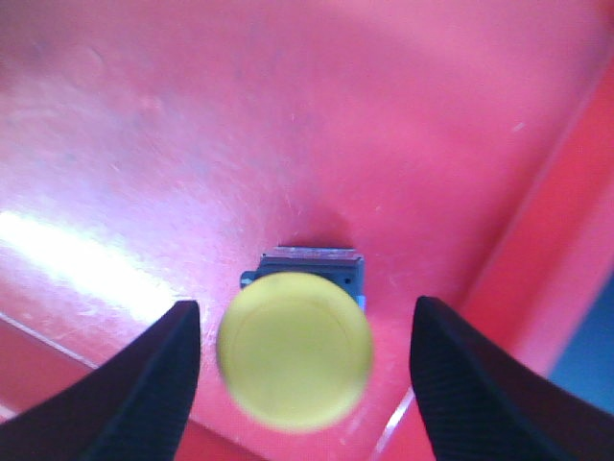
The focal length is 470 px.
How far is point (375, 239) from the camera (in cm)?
18.8
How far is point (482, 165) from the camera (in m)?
0.18
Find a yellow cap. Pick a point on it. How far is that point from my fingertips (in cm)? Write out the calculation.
Where the fingertips would meet: at (306, 334), depth ≈ 12.0 cm
Yellow cap: at (295, 343), depth ≈ 11.2 cm
Forward = object depth - fingertip depth = 11.2 - 12.0 = -0.8 cm
Right of the fingertips ≈ -0.3 cm
Down from the fingertips ≈ 0.0 cm
Total distance = √(forward² + right² + down²) = √((-0.8)² + (-0.3)² + 0.0²) = 0.9 cm
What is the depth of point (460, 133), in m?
0.18
